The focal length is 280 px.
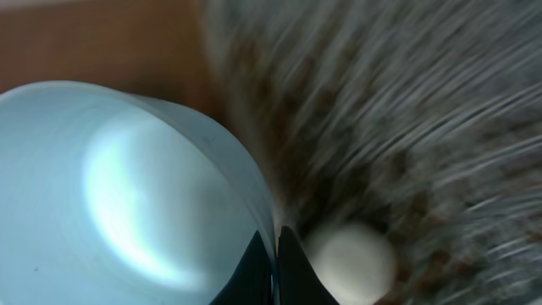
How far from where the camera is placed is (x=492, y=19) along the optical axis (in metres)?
0.36

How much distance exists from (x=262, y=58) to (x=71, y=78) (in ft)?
0.86

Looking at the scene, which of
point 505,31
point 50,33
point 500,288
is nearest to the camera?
point 500,288

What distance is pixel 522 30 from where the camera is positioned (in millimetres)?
355

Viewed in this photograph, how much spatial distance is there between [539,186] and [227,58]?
0.42 metres

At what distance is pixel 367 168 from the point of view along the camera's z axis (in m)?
0.34

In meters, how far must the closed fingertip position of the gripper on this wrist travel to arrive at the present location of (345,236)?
0.15

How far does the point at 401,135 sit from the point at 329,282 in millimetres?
221

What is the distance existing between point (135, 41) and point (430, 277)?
0.49 meters

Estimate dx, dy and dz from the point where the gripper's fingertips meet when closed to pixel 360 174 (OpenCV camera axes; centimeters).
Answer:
(11.4, -0.6, 24.7)

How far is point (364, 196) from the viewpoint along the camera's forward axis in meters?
0.33

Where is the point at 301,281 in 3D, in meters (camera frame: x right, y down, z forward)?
(0.007, 0.030, 0.062)

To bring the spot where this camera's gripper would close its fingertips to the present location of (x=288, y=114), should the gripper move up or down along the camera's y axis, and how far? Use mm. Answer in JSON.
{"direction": "up", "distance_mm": 83}

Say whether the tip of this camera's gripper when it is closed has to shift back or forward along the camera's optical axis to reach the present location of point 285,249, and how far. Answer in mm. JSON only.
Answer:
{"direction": "back", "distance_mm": 17}

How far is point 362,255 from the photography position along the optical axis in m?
0.22

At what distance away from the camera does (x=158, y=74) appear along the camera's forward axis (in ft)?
1.24

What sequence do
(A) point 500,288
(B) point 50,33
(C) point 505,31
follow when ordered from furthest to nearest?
1. (B) point 50,33
2. (C) point 505,31
3. (A) point 500,288

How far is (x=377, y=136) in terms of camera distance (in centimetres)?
35.3

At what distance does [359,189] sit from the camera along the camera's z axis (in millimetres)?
336

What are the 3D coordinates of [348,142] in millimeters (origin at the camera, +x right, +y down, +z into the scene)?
(103, -11, 352)

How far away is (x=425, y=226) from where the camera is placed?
32.0cm

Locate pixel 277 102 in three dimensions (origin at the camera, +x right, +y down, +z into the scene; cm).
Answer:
(1.2, -6.6, 37.1)

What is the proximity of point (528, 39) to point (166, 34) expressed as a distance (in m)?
0.49

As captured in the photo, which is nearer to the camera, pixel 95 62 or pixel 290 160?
pixel 290 160

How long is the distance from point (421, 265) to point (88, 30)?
21.23 inches

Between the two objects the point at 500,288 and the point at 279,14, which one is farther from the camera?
the point at 279,14
